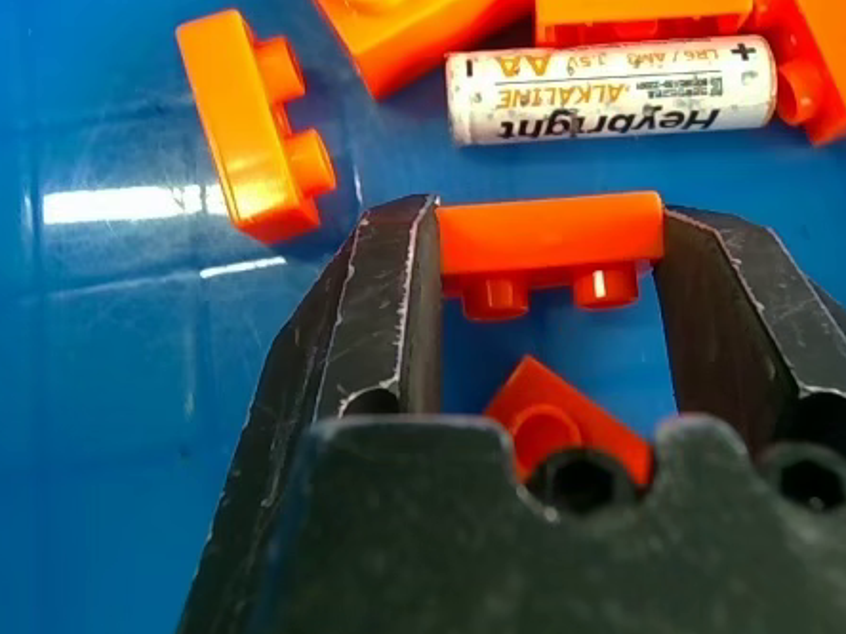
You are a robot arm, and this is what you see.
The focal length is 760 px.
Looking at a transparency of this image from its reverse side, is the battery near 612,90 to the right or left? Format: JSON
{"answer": "left"}

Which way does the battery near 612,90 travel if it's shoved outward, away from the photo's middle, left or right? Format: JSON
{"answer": "right"}

